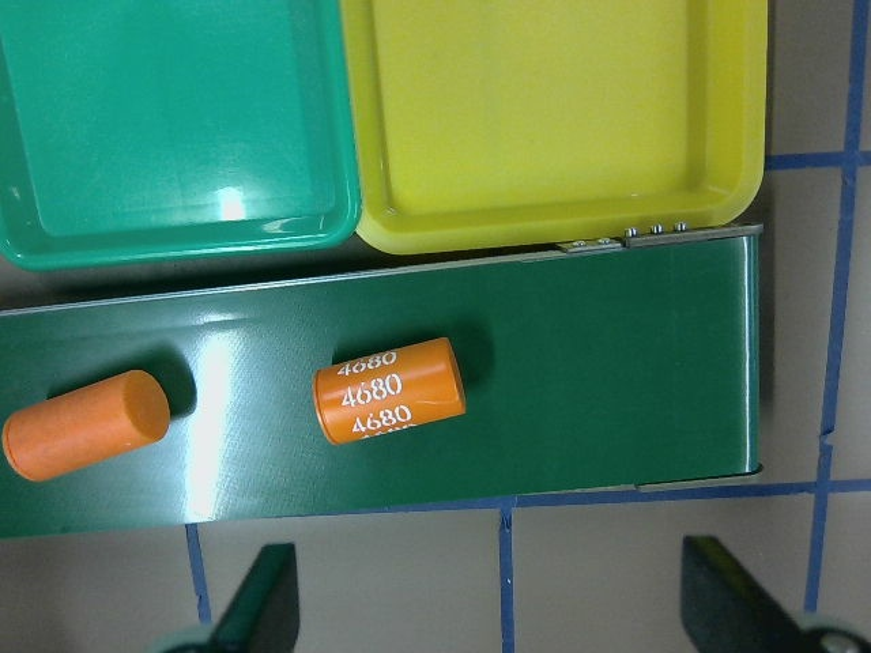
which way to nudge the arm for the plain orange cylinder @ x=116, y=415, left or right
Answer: left
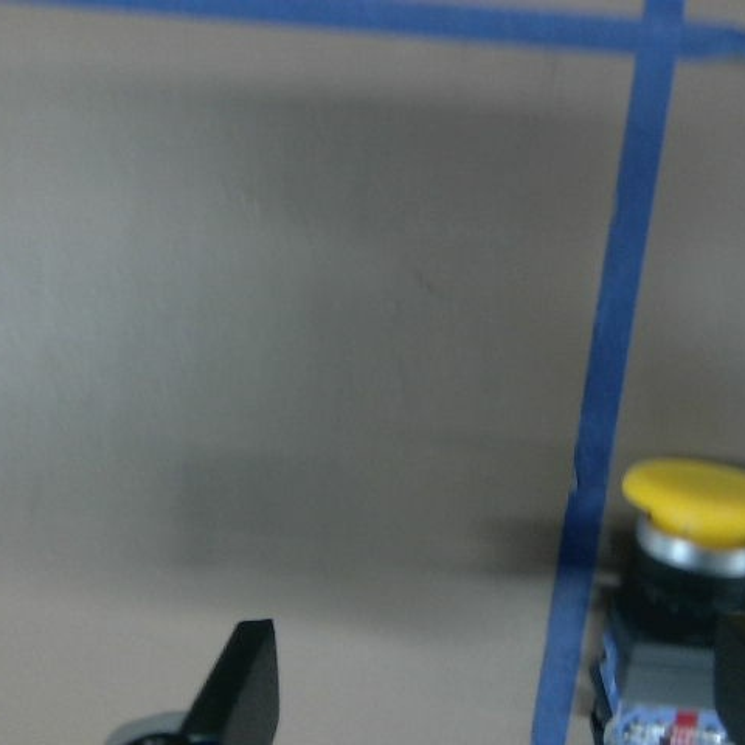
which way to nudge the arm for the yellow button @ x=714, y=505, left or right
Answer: right
